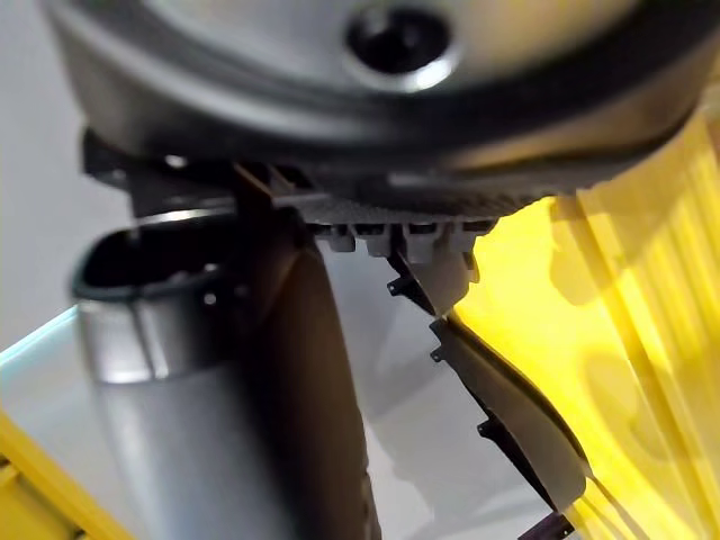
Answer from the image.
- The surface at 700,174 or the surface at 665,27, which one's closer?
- the surface at 665,27
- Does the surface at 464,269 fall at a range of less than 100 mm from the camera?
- no
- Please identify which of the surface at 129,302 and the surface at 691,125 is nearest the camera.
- the surface at 129,302
